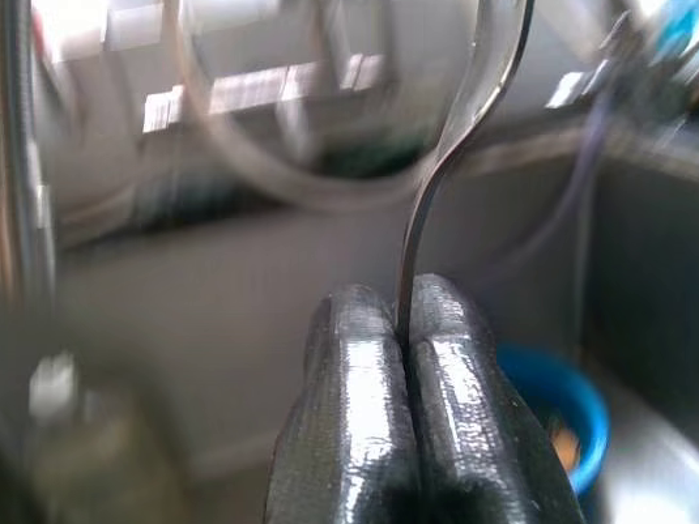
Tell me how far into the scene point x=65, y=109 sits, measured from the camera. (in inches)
Around 14.6 inches
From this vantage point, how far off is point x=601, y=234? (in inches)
Around 16.7 inches
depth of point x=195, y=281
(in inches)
Around 15.1 inches
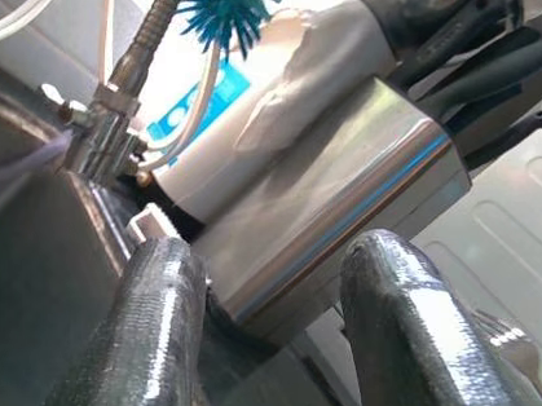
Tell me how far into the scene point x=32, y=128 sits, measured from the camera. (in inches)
Around 16.2 inches
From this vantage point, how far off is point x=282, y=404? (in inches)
Around 15.1 inches
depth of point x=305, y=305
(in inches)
Around 17.4 inches
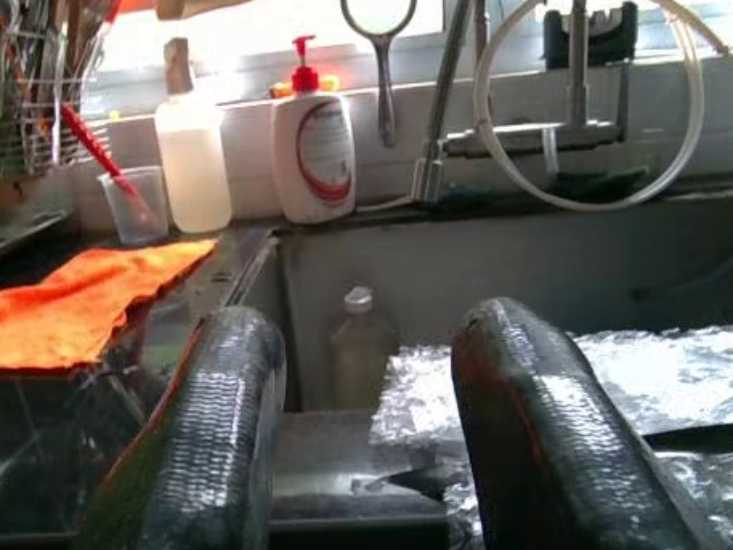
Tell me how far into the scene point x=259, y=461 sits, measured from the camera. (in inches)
Around 2.7 inches
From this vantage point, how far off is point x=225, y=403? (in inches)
Around 2.8 inches
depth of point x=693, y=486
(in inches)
Around 8.0 inches
